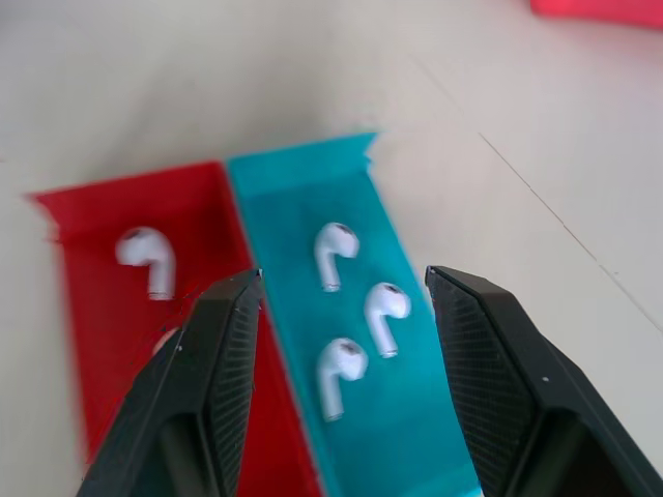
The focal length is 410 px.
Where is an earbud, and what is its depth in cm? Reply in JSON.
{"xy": [344, 359], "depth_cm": 17.3}
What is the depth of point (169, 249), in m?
0.184
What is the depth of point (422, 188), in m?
0.253
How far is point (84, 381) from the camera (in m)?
0.158
